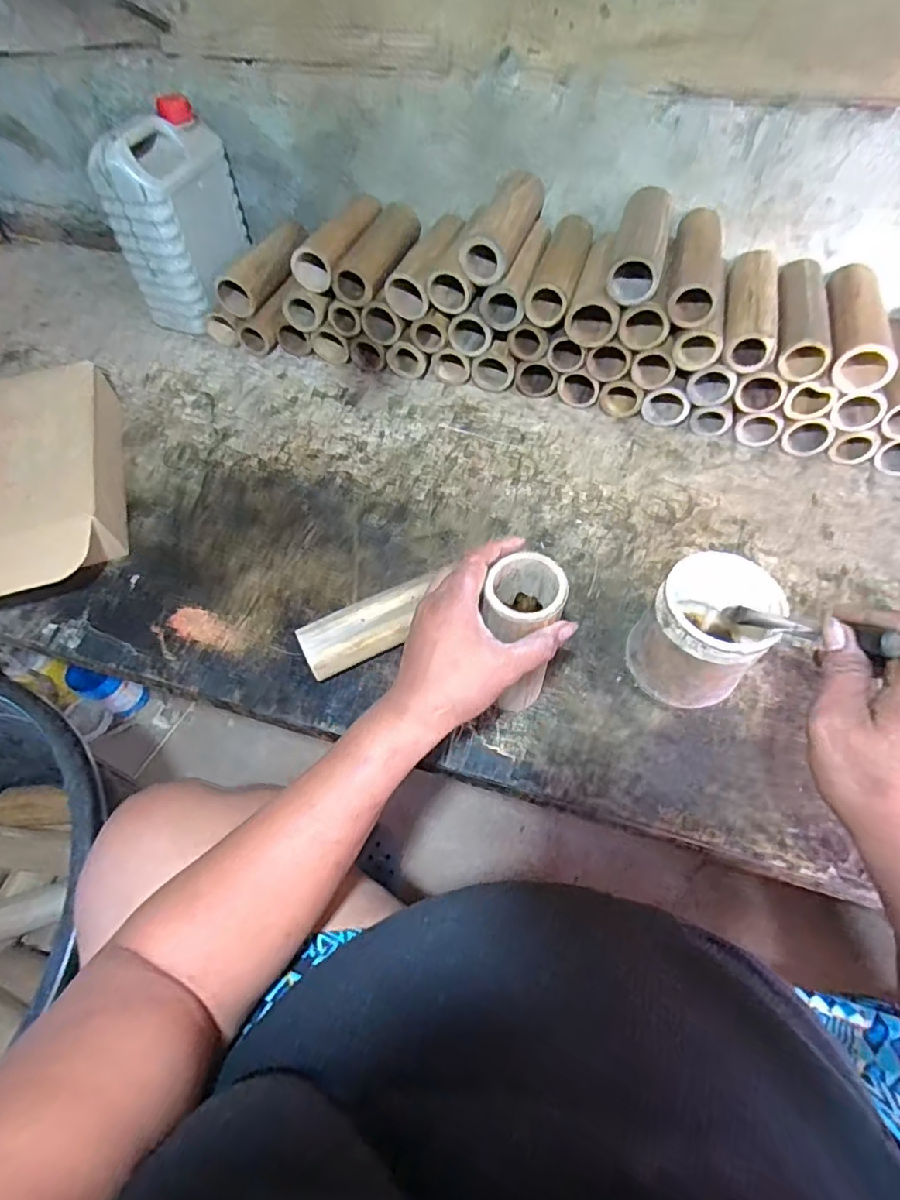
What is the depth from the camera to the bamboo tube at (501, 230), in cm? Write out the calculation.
Edges: (533, 175), (469, 281)
Actual span across the line of sight ≈ 15.1 cm
Apparent span = √((533 − 469)² + (281 − 175)²) = 124 px
Focal length ≈ 570 px
Distance = focal length × actual span ÷ apparent span = 570 × 15.1 ÷ 124 = 69.4 cm
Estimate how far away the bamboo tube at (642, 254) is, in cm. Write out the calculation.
Edges: (652, 186), (628, 307)
Actual span across the line of sight ≈ 14.3 cm
Apparent span = √((652 − 628)² + (307 − 186)²) = 123 px
Distance = focal length × actual span ÷ apparent span = 570 × 14.3 ÷ 123 = 66.3 cm
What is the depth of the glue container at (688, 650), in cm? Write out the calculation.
Edges: (752, 562), (659, 703)
Actual span across the line of sight ≈ 15.3 cm
Apparent span = √((752 − 659)² + (703 − 562)²) = 169 px
Distance = focal length × actual span ÷ apparent span = 570 × 15.3 ÷ 169 = 51.6 cm
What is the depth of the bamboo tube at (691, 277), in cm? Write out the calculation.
Edges: (701, 208), (690, 330)
Actual span across the line of sight ≈ 14.2 cm
Apparent span = √((701 − 690)² + (330 − 208)²) = 122 px
Distance = focal length × actual span ÷ apparent span = 570 × 14.2 ÷ 122 = 66.3 cm
